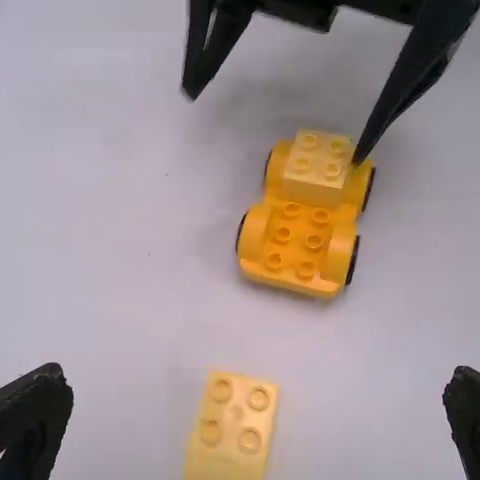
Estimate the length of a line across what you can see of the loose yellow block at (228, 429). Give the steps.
Actual size ≈ 3.1 cm
Edges: (195, 423), (271, 437)
Size in pixels = √((271 − 195)² + (437 − 423)²) = 77 px
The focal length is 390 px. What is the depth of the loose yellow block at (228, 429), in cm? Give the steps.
Depth = focal length × actual size / size in pixels = 390 × 3.1 / 77 = 15.7 cm
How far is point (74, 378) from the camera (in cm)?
19.2
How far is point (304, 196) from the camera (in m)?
0.206
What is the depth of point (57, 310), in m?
0.211
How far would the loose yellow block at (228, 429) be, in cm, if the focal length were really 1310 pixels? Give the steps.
Depth = focal length × actual size / size in pixels = 1310 × 3.1 / 77 = 52.7 cm
